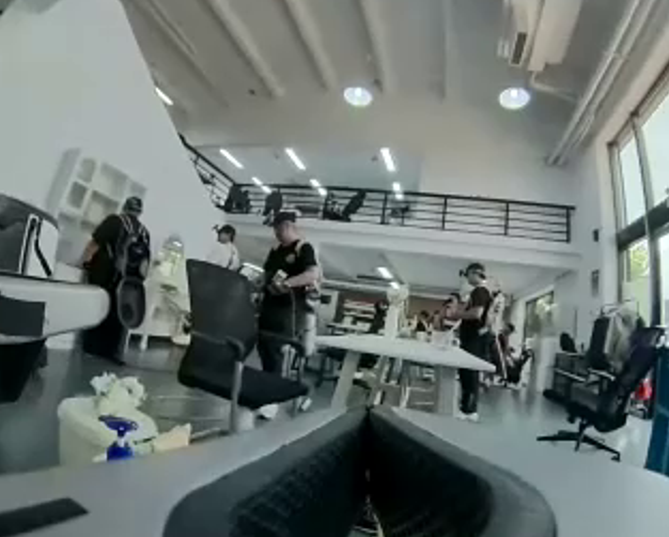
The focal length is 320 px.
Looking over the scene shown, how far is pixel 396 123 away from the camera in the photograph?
6350 millimetres

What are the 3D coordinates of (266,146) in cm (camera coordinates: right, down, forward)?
(-163.8, -283.3, 726.2)

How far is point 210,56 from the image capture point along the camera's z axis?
20.205 feet

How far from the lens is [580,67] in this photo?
3.926 meters

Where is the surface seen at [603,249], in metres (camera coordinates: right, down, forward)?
(3.956, -0.246, 3.821)

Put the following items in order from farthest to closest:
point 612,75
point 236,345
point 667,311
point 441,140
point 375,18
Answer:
point 441,140 → point 375,18 → point 612,75 → point 667,311 → point 236,345

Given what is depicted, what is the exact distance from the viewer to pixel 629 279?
3456 millimetres

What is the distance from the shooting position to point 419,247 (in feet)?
19.027

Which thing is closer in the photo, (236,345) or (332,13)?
(236,345)

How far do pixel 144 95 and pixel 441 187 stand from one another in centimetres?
507.4

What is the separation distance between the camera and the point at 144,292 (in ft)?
9.088

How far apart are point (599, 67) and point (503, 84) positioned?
225.2 cm

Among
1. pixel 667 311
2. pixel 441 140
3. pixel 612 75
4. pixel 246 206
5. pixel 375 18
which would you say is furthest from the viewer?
pixel 246 206

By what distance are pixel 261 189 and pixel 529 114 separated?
6.317 meters

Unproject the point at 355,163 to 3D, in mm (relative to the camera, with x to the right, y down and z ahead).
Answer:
(461, -2381, 7095)

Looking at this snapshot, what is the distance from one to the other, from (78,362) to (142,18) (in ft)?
21.629

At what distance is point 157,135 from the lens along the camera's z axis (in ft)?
11.641

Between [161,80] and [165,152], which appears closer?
[165,152]

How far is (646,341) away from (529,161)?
194.48 inches

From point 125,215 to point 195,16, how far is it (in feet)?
16.609

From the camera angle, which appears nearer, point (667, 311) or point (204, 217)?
point (667, 311)

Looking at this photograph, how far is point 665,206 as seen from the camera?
262.1 cm

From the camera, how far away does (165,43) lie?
5.702 m
